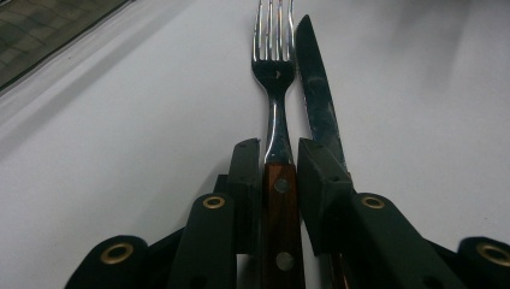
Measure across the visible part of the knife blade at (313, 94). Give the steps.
Physical size ≈ 1.4 cm
Opposite edges: (304, 97), (330, 91)
Apparent size = √((330 − 304)² + (97 − 91)²) = 27 px
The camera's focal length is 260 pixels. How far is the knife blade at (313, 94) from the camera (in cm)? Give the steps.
Distance = focal length × physical size / apparent size = 260 × 1.4 / 27 = 13.5 cm
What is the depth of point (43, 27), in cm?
12.6
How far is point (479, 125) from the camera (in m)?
0.131
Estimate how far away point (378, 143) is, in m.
0.123
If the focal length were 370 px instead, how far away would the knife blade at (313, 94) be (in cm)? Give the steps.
Distance = focal length × physical size / apparent size = 370 × 1.4 / 27 = 19.2 cm
